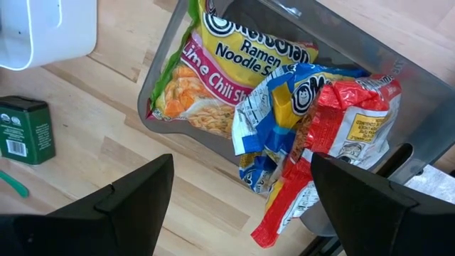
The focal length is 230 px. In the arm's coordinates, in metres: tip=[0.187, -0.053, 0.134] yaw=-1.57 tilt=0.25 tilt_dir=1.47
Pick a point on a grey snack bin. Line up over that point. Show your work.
Grey snack bin: pixel (296, 20)
Spot straight below the gripper: (259, 132)
Error right in the picture ≈ 0.018 m
Error up in the picture ≈ 0.077 m
Picture right, in the arm's axes = (cos(yaw), sin(yaw)) = (cos(-1.57), sin(-1.57)) = (0.001, -1.000)
Picture up, in the arm's axes = (-sin(yaw), cos(yaw)) = (1.000, 0.001)
Move = error right × picture right + error up × picture up = 0.018 × (0.001, -1.000) + 0.077 × (1.000, 0.001) = (0.077, -0.018) m
New position = tip + move = (0.187, -0.053) + (0.077, -0.018) = (0.264, -0.071) m
Length of the move = √(0.077² + (-0.018)²) = 0.079 m
Lined up to begin with (within 0.02 m)? 0.079 ≥ 0.02, so no
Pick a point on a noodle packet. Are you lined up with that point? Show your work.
Noodle packet: pixel (228, 55)
Spot straight below the gripper: (259, 132)
Error right in the picture ≈ -0.026 m
Error up in the picture ≈ 0.047 m
Picture right, in the arm's axes = (cos(yaw), sin(yaw)) = (cos(-1.57), sin(-1.57)) = (0.001, -1.000)
Picture up, in the arm's axes = (-sin(yaw), cos(yaw)) = (1.000, 0.001)
Move = error right × picture right + error up × picture up = -0.026 × (0.001, -1.000) + 0.047 × (1.000, 0.001) = (0.047, 0.026) m
New position = tip + move = (0.187, -0.053) + (0.047, 0.026) = (0.234, -0.027) m
Length of the move = √(0.047² + 0.026²) = 0.054 m
Lined up (within 0.02 m)? 0.054 ≥ 0.02, so no
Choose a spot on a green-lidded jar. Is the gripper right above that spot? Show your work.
Green-lidded jar: pixel (27, 146)
Spot straight below the gripper: (259, 132)
Error right in the picture ≈ -0.302 m
Error up in the picture ≈ -0.070 m
Picture right, in the arm's axes = (cos(yaw), sin(yaw)) = (cos(-1.57), sin(-1.57)) = (0.001, -1.000)
Picture up, in the arm's axes = (-sin(yaw), cos(yaw)) = (1.000, 0.001)
Move = error right × picture right + error up × picture up = -0.302 × (0.001, -1.000) + (-0.070) × (1.000, 0.001) = (-0.070, 0.302) m
New position = tip + move = (0.187, -0.053) + (-0.070, 0.302) = (0.117, 0.249) m
Length of the move = √((-0.070)² + 0.302²) = 0.310 m
Lined up (within 0.02 m)? 0.310 ≥ 0.02, so no
